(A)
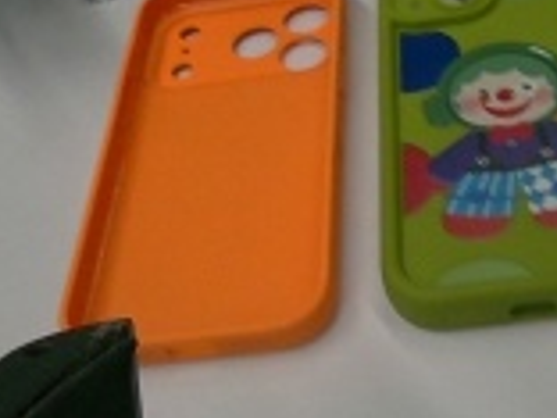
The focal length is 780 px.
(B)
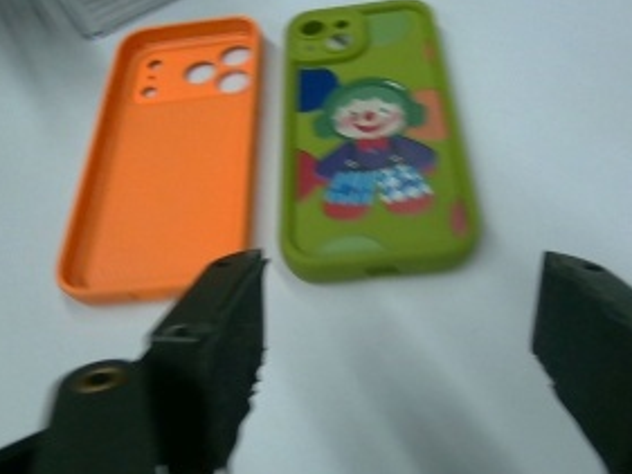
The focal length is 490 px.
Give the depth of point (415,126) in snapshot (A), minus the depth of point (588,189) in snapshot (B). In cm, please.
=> 4.5
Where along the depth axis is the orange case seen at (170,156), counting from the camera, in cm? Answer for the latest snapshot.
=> 23.3
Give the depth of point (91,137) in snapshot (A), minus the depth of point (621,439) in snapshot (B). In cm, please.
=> 21.9
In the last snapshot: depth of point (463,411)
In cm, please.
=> 15.3
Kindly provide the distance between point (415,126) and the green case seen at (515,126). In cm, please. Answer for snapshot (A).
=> 3.0
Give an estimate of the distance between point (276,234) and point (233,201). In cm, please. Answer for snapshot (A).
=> 2.0
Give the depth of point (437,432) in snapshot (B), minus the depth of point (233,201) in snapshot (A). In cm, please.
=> -9.3
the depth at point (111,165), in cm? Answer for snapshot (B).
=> 23.7
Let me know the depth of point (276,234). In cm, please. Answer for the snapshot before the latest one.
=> 23.1
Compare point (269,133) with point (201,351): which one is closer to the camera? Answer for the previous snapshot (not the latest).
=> point (201,351)
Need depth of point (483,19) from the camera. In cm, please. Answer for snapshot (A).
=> 25.3
